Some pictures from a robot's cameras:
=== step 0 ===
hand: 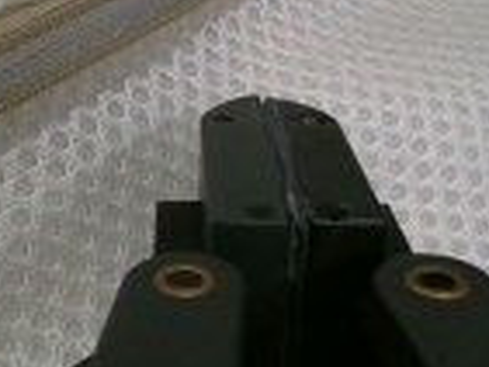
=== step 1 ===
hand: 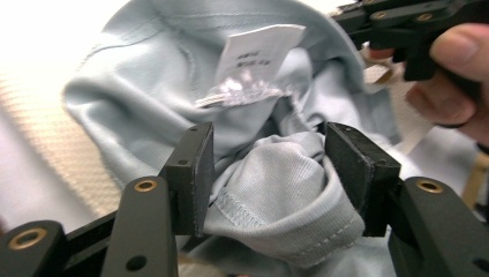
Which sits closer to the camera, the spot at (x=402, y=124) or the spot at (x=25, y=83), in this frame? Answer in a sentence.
Between the spot at (x=25, y=83) and the spot at (x=402, y=124), the nearer to the camera turns out to be the spot at (x=25, y=83).
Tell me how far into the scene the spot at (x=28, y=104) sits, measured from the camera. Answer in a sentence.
The camera sees the spot at (x=28, y=104) at a depth of 17.3 cm.
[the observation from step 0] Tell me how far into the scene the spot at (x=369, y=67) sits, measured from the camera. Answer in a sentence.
From the lens, the spot at (x=369, y=67) is about 15.5 cm away.
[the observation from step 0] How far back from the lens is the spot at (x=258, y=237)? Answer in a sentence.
The spot at (x=258, y=237) is at a depth of 8.0 cm.
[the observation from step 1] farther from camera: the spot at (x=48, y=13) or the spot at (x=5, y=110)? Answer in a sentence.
Comparing how far the spot at (x=48, y=13) and the spot at (x=5, y=110) are from the camera, the farther is the spot at (x=48, y=13).
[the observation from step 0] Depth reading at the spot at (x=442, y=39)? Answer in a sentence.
The camera sees the spot at (x=442, y=39) at a depth of 16.7 cm.
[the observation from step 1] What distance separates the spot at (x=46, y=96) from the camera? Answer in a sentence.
The spot at (x=46, y=96) has a depth from the camera of 17.8 cm.
